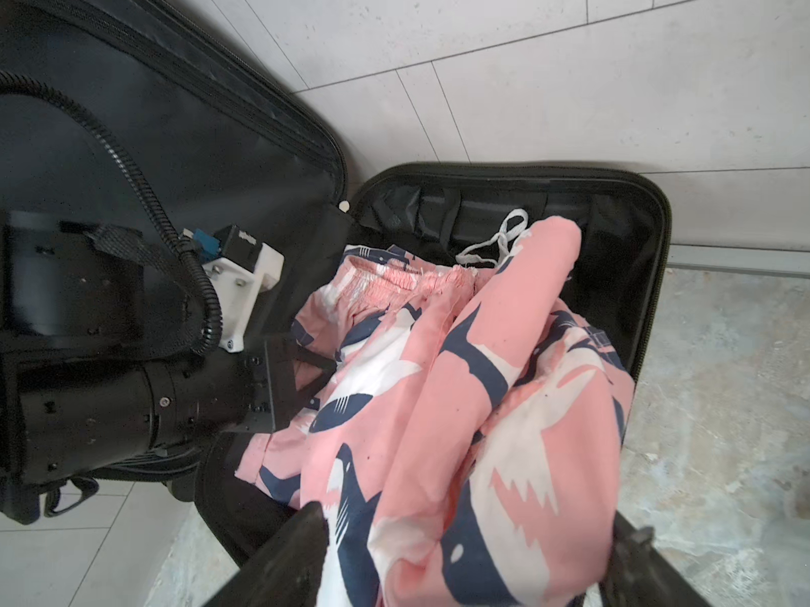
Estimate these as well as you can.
Q1. Would choosing the luggage @ x=240, y=159 be an error if the request was for whichever of the luggage @ x=240, y=159 and the looped white drawstring @ x=503, y=236 is further right in the image?
A1. yes

Q2. To line the luggage @ x=240, y=159 up vertically with the looped white drawstring @ x=503, y=236 in the picture, must the luggage @ x=240, y=159 slide to the right?
A2. yes

